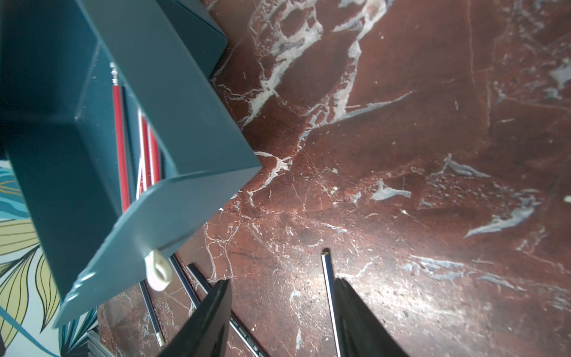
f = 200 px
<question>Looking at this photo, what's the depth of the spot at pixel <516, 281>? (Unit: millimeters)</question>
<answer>116 millimeters</answer>
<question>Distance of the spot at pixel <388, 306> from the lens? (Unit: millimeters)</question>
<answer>152 millimeters</answer>
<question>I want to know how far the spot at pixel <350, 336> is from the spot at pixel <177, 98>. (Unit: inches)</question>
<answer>4.8 inches</answer>
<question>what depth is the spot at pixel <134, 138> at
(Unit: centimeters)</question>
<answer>18.4 centimeters</answer>
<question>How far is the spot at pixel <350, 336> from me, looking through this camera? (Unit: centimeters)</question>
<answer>7.9 centimeters</answer>
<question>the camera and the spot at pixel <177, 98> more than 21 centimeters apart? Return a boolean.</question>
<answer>False</answer>
